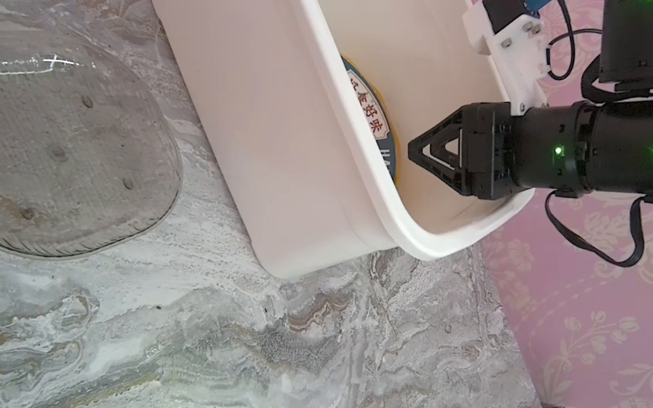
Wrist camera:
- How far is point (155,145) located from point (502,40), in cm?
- around 28.0cm
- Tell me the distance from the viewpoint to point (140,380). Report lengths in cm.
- around 29.6cm
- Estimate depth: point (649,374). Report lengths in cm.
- around 55.5cm
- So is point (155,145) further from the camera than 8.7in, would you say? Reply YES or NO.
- YES
